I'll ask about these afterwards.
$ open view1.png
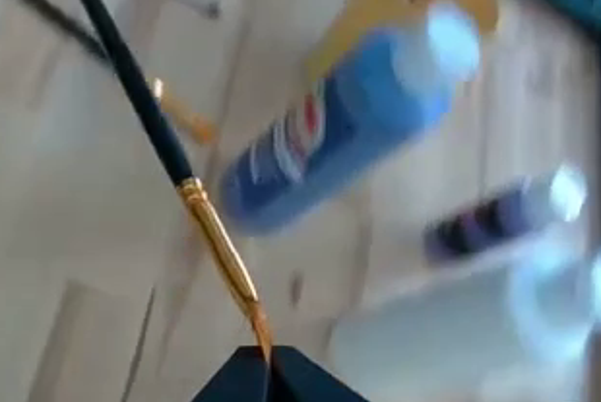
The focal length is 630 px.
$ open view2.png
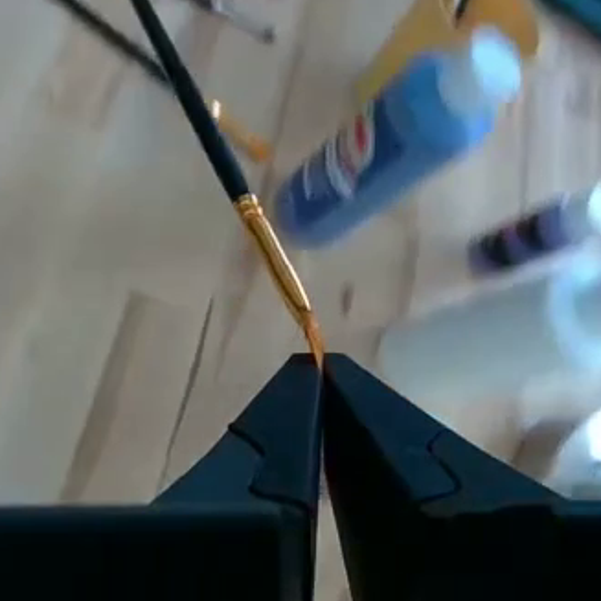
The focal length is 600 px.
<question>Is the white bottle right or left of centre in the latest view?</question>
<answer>right</answer>
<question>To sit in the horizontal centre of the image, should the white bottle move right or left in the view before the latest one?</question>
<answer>left</answer>
